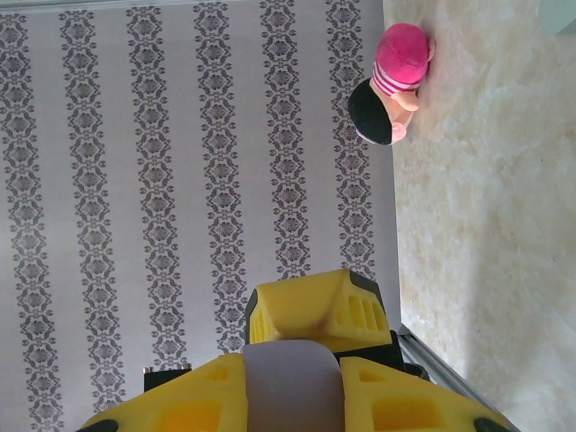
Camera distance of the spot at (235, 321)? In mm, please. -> That's 810 millimetres.
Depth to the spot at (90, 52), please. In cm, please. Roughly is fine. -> The spot at (90, 52) sits about 79 centimetres away.
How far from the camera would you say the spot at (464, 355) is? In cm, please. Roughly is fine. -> Looks like 50 centimetres.
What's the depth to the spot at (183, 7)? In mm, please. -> Approximately 799 millimetres.
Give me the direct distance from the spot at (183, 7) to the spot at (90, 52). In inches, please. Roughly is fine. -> My estimate is 8 inches.
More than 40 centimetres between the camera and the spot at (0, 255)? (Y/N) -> Y
